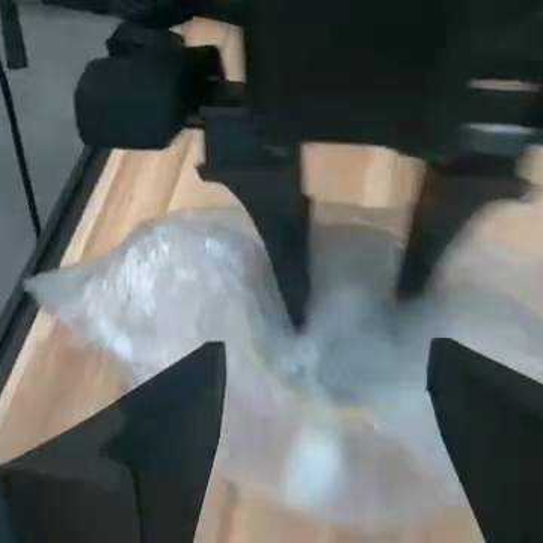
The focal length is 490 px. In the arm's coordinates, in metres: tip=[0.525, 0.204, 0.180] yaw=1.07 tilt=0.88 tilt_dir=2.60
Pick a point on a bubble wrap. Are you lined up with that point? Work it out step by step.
Bubble wrap: pixel (332, 447)
Going straight down, the gripper lands at: (291, 443)
Error right in the picture ≈ 0.017 m
Error up in the picture ≈ -0.001 m
Picture right, in the arm's axes = (cos(yaw), sin(yaw)) = (cos(1.07), sin(1.07)) = (0.480, 0.877)
Picture up, in the arm's axes = (-sin(yaw), cos(yaw)) = (-0.877, 0.480)
Move = error right × picture right + error up × picture up = 0.017 × (0.480, 0.877) + (-0.001) × (-0.877, 0.480) = (0.009, 0.014) m
New position = tip + move = (0.525, 0.204) + (0.009, 0.014) = (0.534, 0.218) m
Length of the move = √(0.009² + 0.014²) = 0.017 m
Lined up (within 0.02 m)? 0.017 < 0.02, so yes
